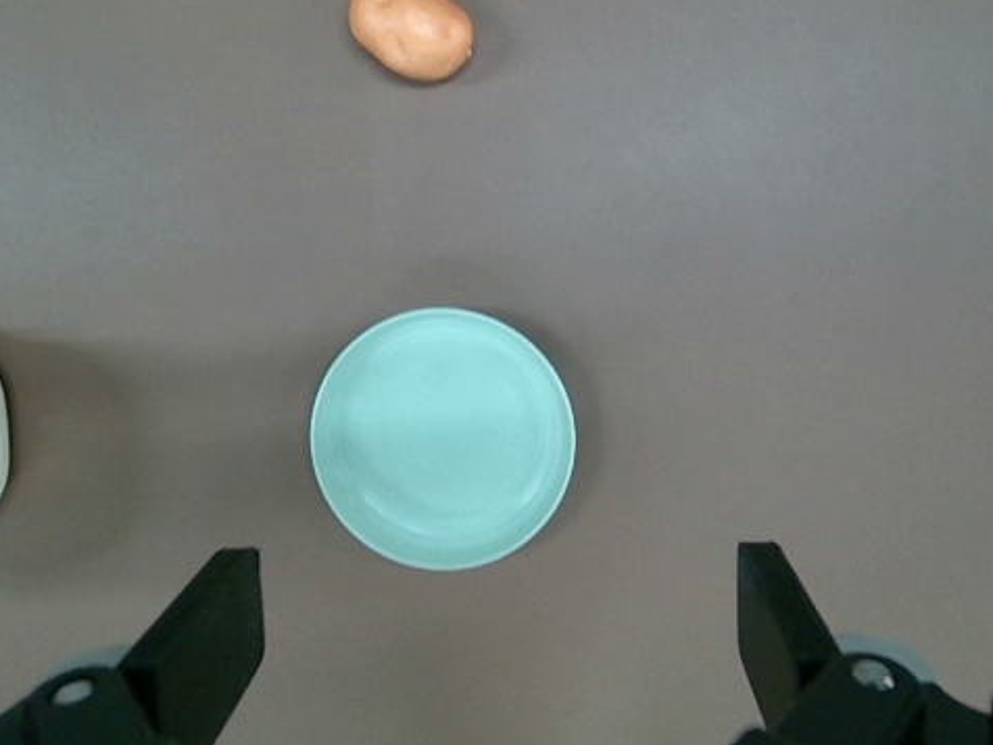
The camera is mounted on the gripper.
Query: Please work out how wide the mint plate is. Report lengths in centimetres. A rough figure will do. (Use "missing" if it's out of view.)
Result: 20
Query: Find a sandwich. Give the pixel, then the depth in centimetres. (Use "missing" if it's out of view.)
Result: missing
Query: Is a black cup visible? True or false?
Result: false
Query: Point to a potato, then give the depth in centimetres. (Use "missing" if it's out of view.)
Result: (412, 28), 56cm
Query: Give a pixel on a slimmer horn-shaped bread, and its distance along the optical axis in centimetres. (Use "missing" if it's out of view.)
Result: missing
